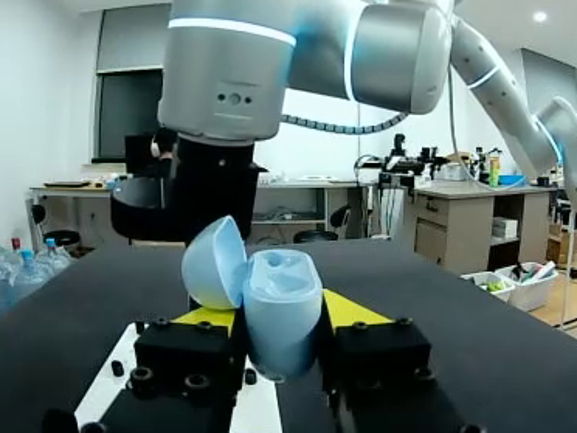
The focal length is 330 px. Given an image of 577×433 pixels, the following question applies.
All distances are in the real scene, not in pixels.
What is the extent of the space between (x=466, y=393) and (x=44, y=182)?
10.207 feet

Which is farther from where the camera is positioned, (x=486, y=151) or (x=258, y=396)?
(x=486, y=151)

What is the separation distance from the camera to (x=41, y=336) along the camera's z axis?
27.7cm

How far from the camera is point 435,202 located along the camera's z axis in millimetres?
1830

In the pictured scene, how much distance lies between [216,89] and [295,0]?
82 millimetres

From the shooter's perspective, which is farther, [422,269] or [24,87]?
[24,87]

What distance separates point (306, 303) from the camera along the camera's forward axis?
0.10m

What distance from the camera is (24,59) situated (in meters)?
1.74

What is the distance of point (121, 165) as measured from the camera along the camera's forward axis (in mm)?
2828

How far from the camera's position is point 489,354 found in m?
0.27

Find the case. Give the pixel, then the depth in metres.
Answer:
(281, 312), 0.099 metres

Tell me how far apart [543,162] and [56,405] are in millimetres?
821

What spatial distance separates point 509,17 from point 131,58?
153.49 inches

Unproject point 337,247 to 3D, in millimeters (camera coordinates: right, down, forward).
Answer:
(106, 69, 710)

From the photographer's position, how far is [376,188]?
2.57 metres

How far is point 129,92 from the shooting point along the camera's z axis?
281.1 centimetres

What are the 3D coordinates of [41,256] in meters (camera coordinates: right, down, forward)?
(-1.344, 0.277, 1.412)

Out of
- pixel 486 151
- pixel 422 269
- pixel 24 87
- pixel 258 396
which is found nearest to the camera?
pixel 258 396
